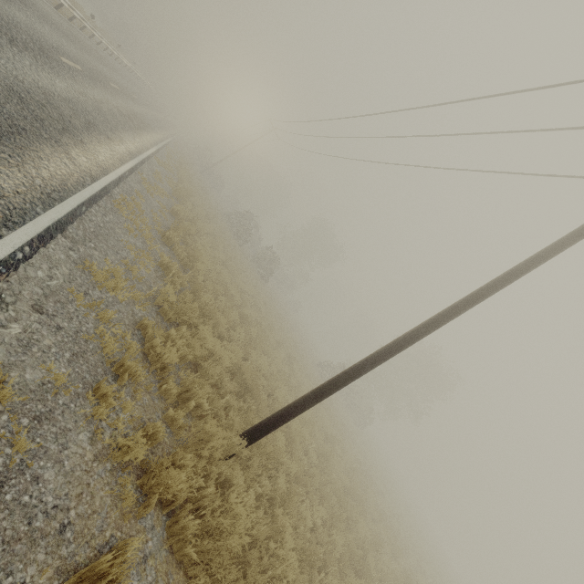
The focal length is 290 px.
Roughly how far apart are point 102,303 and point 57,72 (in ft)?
29.1

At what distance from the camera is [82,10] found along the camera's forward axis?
2250cm

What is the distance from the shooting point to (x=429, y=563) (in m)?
20.7

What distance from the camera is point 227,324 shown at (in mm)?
9898

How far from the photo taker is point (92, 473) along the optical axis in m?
3.06

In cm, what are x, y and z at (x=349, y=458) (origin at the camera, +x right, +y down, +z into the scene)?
(291, 850, 1491)

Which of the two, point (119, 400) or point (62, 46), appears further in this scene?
point (62, 46)

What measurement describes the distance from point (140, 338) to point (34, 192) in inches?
111

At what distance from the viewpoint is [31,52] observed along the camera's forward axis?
25.6 ft

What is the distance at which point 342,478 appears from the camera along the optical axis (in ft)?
40.1

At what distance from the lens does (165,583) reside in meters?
3.10

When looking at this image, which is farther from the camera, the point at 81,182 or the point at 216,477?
the point at 81,182

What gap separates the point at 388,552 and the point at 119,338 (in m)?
14.0

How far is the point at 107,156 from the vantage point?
347 inches

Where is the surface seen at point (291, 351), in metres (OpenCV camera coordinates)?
(-0.03, 4.15, 20.27)

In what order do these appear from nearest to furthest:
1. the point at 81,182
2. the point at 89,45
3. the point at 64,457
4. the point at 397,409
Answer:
the point at 64,457 < the point at 81,182 < the point at 89,45 < the point at 397,409

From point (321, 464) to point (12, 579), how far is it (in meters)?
10.2

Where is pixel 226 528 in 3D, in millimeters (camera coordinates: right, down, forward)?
(-918, 3332, 4109)

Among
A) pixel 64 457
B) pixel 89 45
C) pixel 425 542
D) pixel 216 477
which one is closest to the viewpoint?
pixel 64 457

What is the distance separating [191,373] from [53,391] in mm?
3001

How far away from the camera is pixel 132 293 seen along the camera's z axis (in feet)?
19.0

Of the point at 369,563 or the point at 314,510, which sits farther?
the point at 369,563
